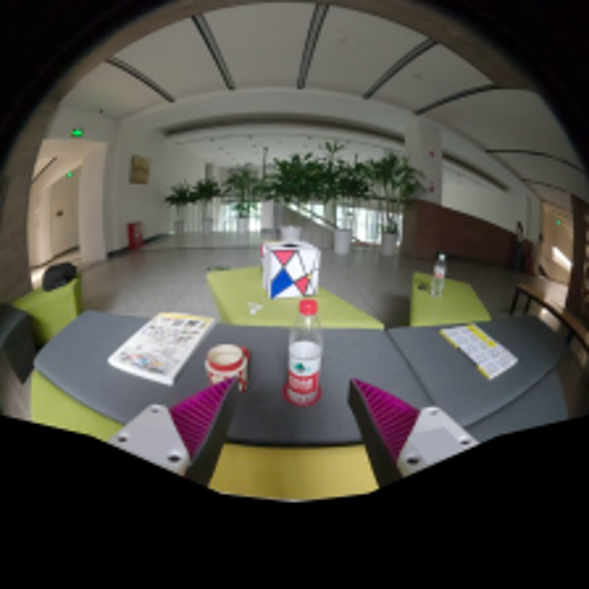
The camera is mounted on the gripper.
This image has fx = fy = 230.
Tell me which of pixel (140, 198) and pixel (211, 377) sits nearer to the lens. pixel (211, 377)
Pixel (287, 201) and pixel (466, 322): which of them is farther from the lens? pixel (287, 201)
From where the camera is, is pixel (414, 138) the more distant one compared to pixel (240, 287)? yep
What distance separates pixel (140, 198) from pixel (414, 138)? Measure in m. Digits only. 6.18
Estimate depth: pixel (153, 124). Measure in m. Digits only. 3.28
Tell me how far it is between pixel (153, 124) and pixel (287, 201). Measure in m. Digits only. 3.88
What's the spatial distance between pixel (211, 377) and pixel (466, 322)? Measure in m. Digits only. 1.03
